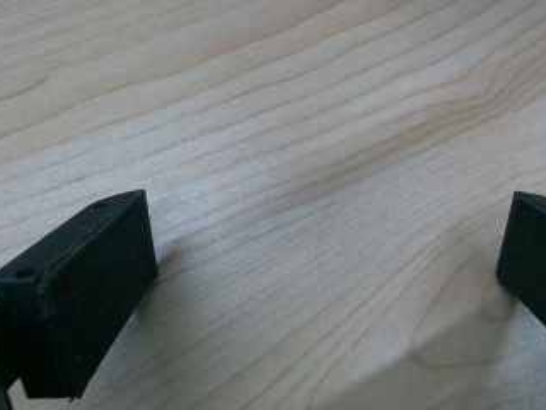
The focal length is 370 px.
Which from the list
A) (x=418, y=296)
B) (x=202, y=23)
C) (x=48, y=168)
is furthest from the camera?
(x=202, y=23)

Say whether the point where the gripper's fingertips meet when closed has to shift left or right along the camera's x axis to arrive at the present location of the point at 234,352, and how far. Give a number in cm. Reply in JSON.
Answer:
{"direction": "left", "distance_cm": 2.6}

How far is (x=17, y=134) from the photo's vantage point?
0.389ft

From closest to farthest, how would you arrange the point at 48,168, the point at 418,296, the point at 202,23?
1. the point at 418,296
2. the point at 48,168
3. the point at 202,23

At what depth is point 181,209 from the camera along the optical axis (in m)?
0.11

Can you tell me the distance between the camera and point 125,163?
112 mm

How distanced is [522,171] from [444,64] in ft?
0.15

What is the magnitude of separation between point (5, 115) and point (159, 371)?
0.310 ft

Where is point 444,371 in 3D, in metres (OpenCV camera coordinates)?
(0.041, 0.039, 0.085)

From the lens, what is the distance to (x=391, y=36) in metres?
0.13

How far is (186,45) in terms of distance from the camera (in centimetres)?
13.1

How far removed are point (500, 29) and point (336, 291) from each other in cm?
11.4

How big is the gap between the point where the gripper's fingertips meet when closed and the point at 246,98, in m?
0.05

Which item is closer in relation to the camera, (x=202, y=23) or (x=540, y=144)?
(x=540, y=144)

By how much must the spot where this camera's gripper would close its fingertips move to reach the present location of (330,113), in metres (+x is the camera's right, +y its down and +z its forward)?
(0.001, -0.031, 0.006)

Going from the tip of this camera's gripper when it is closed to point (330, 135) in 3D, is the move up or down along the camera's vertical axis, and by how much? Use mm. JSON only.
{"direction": "up", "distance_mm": 23}

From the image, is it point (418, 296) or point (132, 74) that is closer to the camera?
point (418, 296)

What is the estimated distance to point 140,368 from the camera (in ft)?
0.29

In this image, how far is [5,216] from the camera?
10.7 centimetres

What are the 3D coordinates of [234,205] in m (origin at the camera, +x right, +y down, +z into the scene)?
(-0.011, 0.000, 0.105)

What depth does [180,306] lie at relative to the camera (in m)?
0.09

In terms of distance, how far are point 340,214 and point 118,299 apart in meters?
0.06

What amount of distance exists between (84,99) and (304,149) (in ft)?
0.24

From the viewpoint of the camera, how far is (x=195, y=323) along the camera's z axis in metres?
0.09

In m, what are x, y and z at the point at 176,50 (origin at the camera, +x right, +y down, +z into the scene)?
(-0.033, -0.053, 0.130)

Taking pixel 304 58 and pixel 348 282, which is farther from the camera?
pixel 304 58

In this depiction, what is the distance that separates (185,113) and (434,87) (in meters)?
0.08
